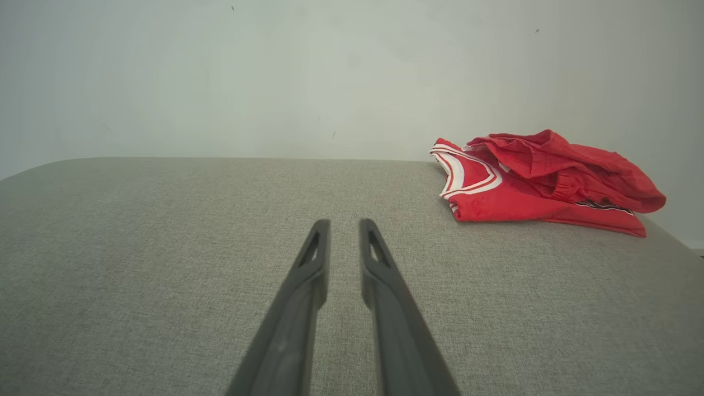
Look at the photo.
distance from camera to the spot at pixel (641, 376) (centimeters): 15
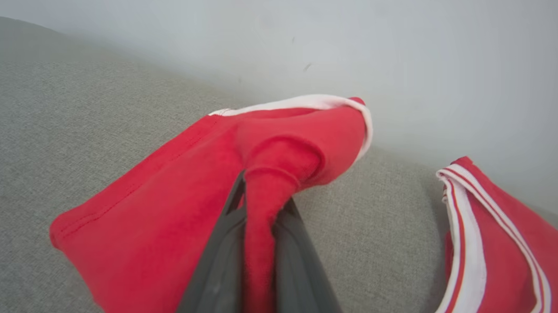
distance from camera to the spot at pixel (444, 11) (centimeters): 28
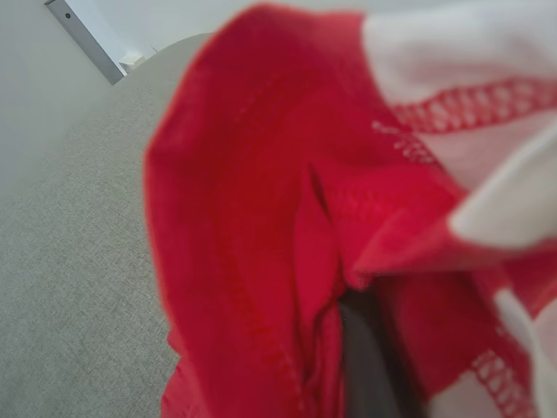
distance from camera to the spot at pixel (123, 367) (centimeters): 15
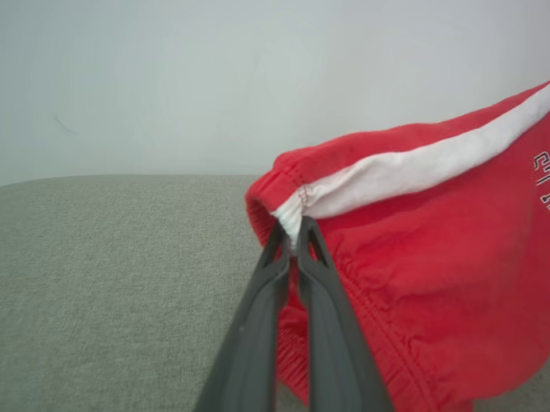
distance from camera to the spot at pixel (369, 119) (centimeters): 48
